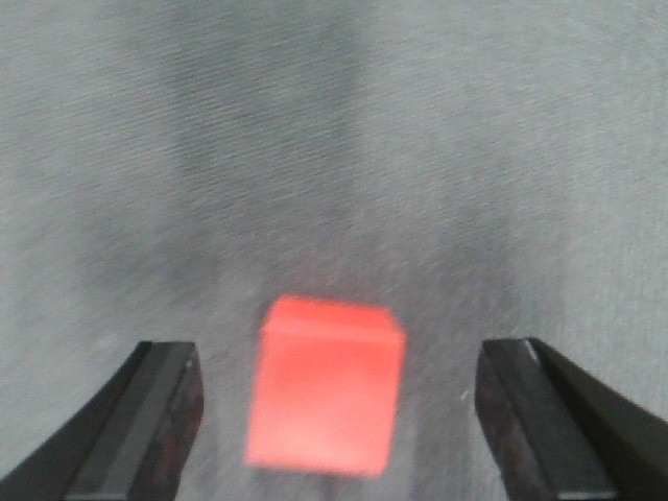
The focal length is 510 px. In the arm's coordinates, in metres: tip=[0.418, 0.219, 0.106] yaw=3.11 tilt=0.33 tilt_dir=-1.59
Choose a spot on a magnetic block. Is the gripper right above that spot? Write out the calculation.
Magnetic block: pixel (328, 375)
Going straight down, the gripper lands at: (333, 349)
Offset right in the image: about -0.001 m
Offset up in the image: about -0.006 m
Image right, in the arm's axes = (cos(yaw), sin(yaw)) = (cos(3.11), sin(3.11)) = (-1.000, 0.032)
Image up, in the arm's axes = (-sin(yaw), cos(yaw)) = (-0.032, -1.000)
Move = offset right * image right + offset up * image up = -0.001 * (-1.000, 0.032) + (-0.006) * (-0.032, -1.000) = (0.001, 0.006) m
New position = tip + move = (0.418, 0.219) + (0.001, 0.006) = (0.419, 0.225) m
Length of the move = sqrt(0.001^2 + 0.006^2) = 0.006 m
Lined up (within 0.02 m)? 0.006 < 0.02, so yes
